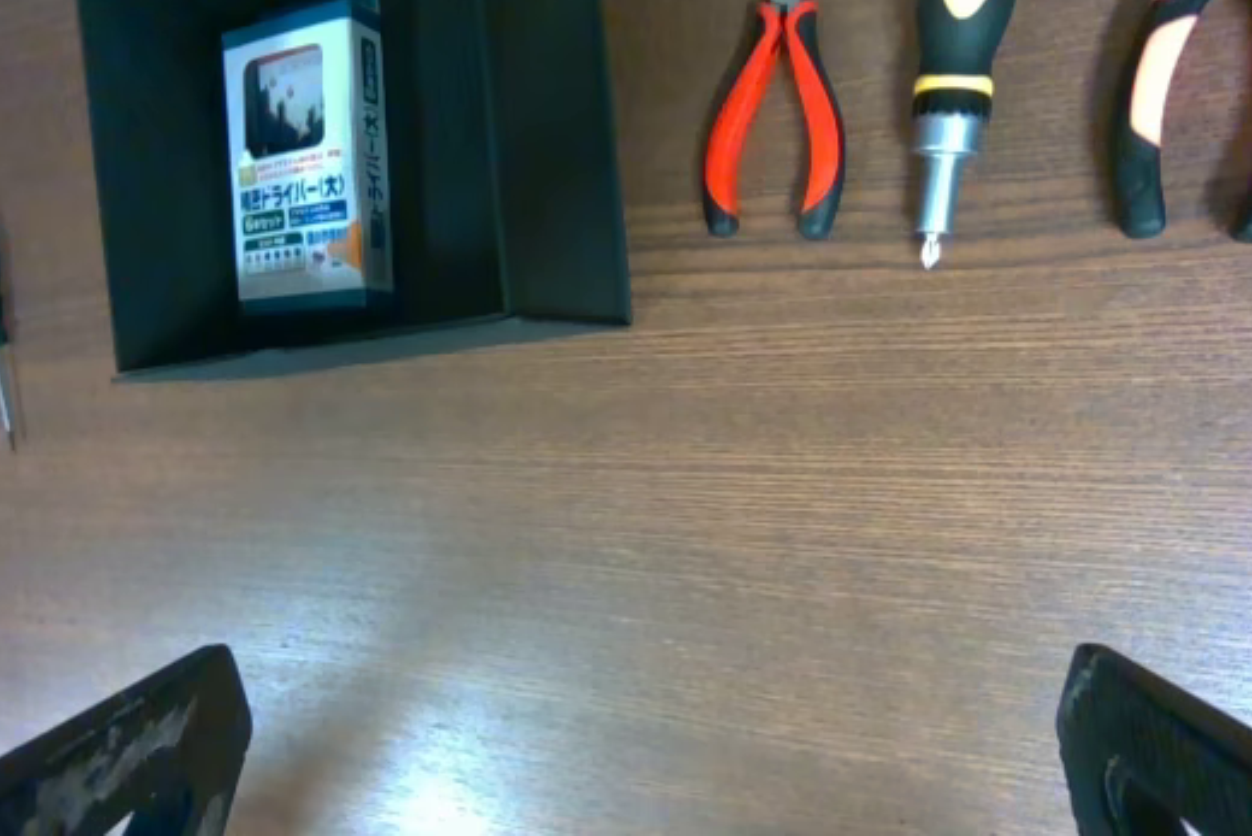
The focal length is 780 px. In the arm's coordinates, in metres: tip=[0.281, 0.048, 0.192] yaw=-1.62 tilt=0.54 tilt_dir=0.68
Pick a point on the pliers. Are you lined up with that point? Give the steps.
Pliers: pixel (1142, 208)
Going straight down, the gripper lands at: (873, 479)
Error right in the picture ≈ 0.081 m
Error up in the picture ≈ 0.089 m
Picture right, in the arm's axes = (cos(yaw), sin(yaw)) = (cos(-1.62), sin(-1.62)) = (-0.049, -0.999)
Picture up, in the arm's axes = (-sin(yaw), cos(yaw)) = (0.999, -0.049)
Move = error right * picture right + error up * picture up = 0.081 * (-0.049, -0.999) + 0.089 * (0.999, -0.049) = (0.085, -0.085) m
New position = tip + move = (0.281, 0.048) + (0.085, -0.085) = (0.366, -0.037) m
Distance to move = sqrt(0.085^2 + (-0.085)^2) = 0.120 m
Lined up (within 0.02 m)? 0.120 >= 0.02, so no
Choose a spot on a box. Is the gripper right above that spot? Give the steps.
Box: pixel (494, 85)
Going straight down, the gripper lands at: (873, 479)
Error right in the picture ≈ -0.107 m
Error up in the picture ≈ 0.129 m
Picture right, in the arm's axes = (cos(yaw), sin(yaw)) = (cos(-1.62), sin(-1.62)) = (-0.049, -0.999)
Picture up, in the arm's axes = (-sin(yaw), cos(yaw)) = (0.999, -0.049)
Move = error right * picture right + error up * picture up = -0.107 * (-0.049, -0.999) + 0.129 * (0.999, -0.049) = (0.134, 0.101) m
New position = tip + move = (0.281, 0.048) + (0.134, 0.101) = (0.415, 0.149) m
Distance to move = sqrt(0.134^2 + 0.101^2) = 0.168 m
Lined up (within 0.02 m)? 0.168 >= 0.02, so no
